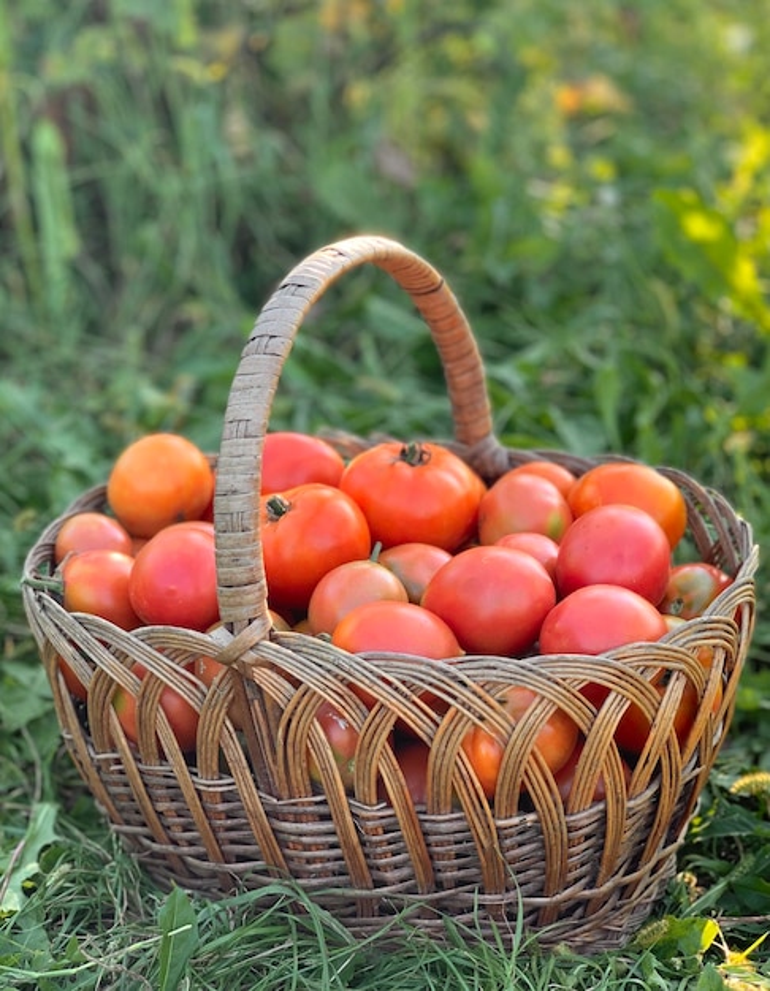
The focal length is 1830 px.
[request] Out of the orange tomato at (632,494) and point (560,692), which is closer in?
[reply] point (560,692)
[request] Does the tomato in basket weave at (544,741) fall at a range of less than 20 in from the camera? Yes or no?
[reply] no
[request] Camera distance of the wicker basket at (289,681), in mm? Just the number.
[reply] 897
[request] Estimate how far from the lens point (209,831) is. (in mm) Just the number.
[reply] 919
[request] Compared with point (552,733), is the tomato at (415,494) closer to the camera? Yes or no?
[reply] no
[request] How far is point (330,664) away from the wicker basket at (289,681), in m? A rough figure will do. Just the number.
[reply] 0.04
